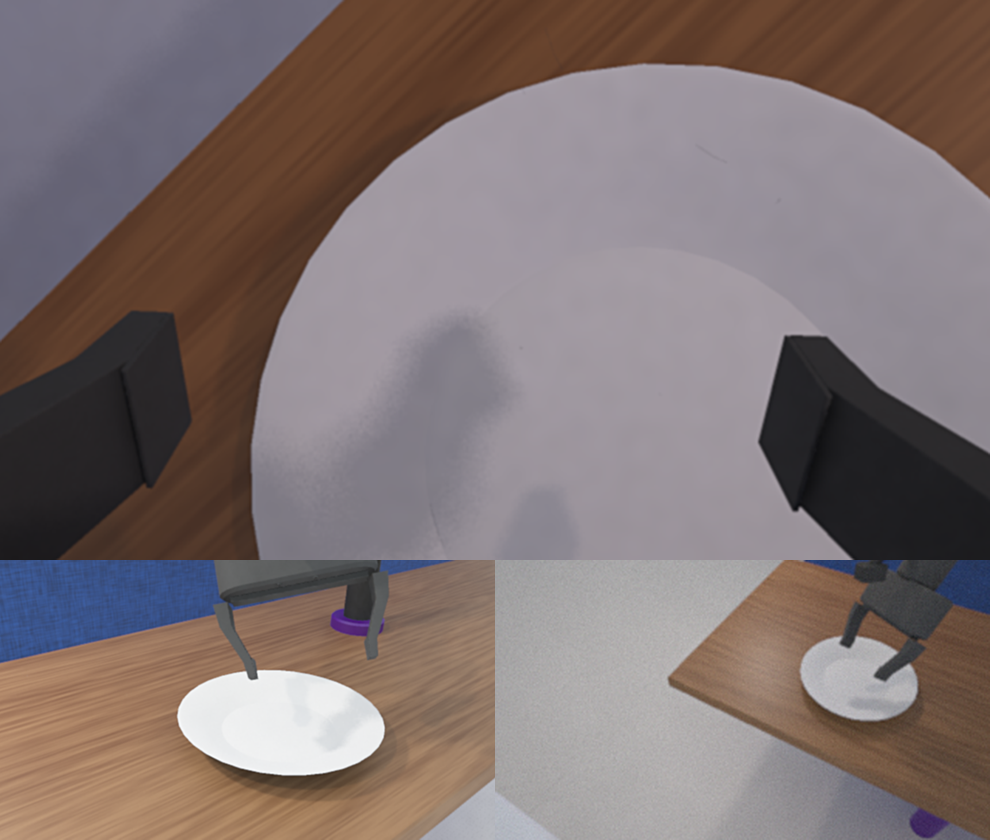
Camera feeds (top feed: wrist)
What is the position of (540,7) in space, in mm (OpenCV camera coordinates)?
(14, -85, 237)

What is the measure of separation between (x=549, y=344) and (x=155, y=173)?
700mm

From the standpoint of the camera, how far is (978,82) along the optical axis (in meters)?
0.206

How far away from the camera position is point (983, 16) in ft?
0.681

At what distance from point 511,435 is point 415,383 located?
32mm

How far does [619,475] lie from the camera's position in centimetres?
21.2

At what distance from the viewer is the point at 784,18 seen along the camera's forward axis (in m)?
0.220

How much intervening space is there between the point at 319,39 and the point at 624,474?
0.171m

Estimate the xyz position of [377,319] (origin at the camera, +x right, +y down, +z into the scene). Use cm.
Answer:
(-3.5, 1.2, 22.3)

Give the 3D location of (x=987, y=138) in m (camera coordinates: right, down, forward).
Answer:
(0.132, -0.038, 0.204)

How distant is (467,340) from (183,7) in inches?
22.05

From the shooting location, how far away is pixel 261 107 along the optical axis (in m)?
0.255

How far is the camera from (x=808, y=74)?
21.6 centimetres

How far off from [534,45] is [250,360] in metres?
0.137

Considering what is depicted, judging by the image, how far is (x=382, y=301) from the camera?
8.78 inches

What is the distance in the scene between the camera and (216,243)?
9.99 inches

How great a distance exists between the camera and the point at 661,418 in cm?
21.1
